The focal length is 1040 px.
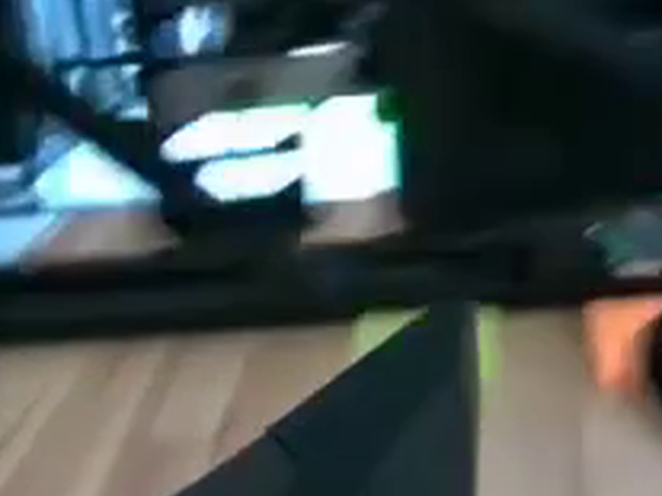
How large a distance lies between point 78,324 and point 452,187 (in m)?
0.473

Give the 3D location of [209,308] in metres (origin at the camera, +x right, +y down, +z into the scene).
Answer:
(-0.063, 0.032, 0.604)

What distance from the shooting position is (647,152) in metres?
0.156

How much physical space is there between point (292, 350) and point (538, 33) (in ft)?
1.405

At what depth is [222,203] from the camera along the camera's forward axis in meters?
0.583

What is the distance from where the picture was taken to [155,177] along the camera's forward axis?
577 millimetres

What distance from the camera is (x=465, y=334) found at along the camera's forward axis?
96mm

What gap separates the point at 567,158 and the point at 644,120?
1.4 centimetres

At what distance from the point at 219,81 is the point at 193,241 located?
1.479ft

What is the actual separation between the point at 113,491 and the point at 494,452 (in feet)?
0.551

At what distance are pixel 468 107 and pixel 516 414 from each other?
1.135ft

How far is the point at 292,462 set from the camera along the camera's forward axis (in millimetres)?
72

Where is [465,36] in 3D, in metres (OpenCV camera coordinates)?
(0.022, -0.035, 0.168)

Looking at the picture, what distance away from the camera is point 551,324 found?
22.04 inches

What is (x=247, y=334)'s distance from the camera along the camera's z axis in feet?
1.962

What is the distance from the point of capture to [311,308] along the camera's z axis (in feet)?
1.953

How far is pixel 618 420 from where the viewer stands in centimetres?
47.6

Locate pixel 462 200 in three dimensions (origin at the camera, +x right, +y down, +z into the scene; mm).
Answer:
(23, -8, 175)
